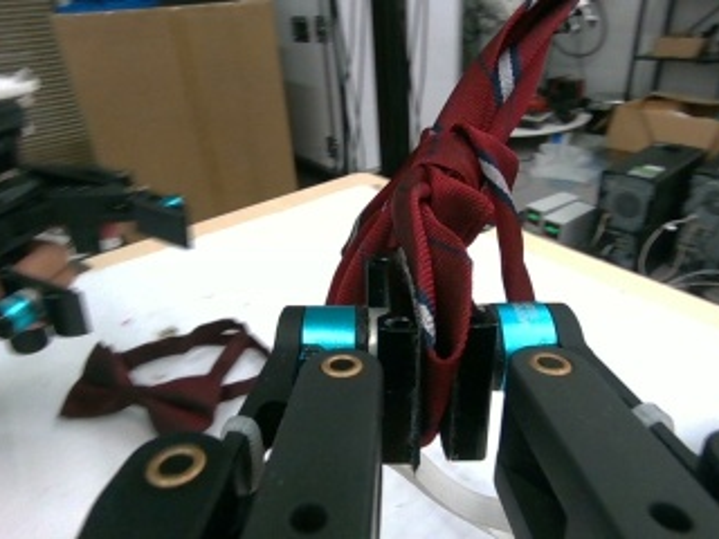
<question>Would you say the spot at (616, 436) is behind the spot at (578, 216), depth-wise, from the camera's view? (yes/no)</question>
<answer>No.</answer>
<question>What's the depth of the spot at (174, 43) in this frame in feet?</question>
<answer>About 5.4ft.</answer>
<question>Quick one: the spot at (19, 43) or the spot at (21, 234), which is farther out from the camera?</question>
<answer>The spot at (19, 43).</answer>
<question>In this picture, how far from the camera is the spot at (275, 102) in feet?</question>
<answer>About 6.3ft.</answer>
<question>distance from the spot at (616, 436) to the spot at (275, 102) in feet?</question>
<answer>About 6.6ft.</answer>
